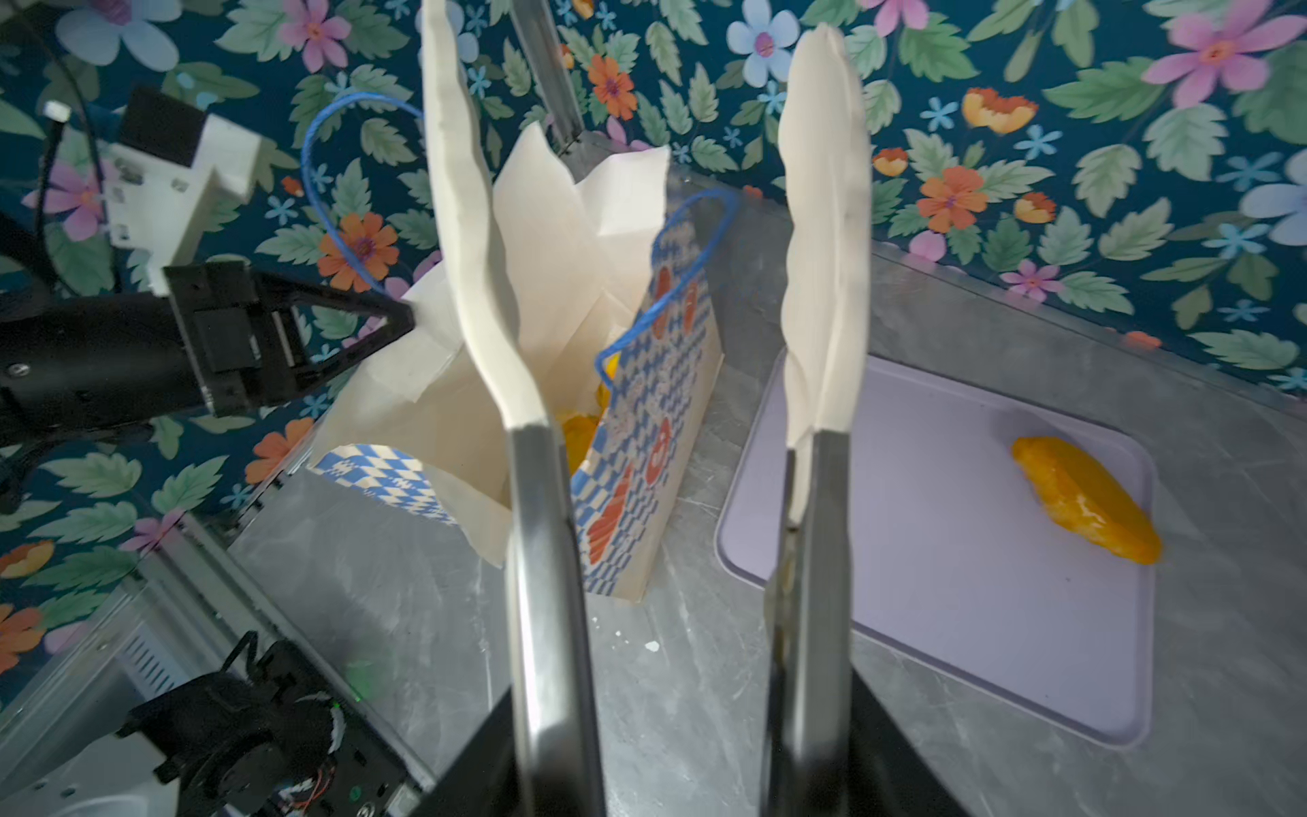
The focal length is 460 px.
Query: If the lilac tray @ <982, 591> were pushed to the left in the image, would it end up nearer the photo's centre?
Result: Yes.
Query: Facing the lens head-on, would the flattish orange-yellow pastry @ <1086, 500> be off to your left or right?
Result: Left.
